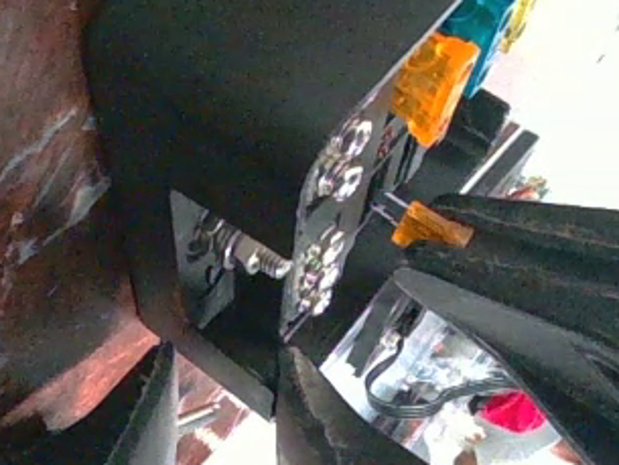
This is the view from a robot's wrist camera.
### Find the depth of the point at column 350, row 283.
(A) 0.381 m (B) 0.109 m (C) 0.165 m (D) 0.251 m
(C) 0.165 m

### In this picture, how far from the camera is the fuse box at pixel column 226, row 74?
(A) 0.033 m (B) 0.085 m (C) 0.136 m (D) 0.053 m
(B) 0.085 m

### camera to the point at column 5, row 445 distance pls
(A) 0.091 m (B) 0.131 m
(B) 0.131 m

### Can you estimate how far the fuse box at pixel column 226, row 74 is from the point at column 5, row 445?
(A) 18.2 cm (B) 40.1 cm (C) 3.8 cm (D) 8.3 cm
(D) 8.3 cm

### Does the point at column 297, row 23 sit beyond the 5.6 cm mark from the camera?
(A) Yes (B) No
(A) Yes

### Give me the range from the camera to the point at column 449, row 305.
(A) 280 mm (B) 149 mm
(B) 149 mm

